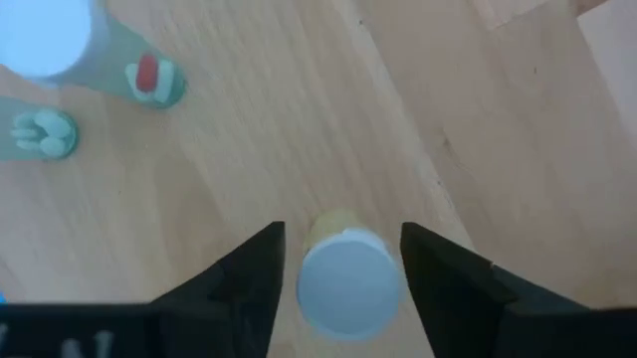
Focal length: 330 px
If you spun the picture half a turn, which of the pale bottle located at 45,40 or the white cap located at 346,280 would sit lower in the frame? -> The pale bottle
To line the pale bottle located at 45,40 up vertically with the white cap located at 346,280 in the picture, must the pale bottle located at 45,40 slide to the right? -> Yes
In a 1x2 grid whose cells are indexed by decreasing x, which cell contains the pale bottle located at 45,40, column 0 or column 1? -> Column 1
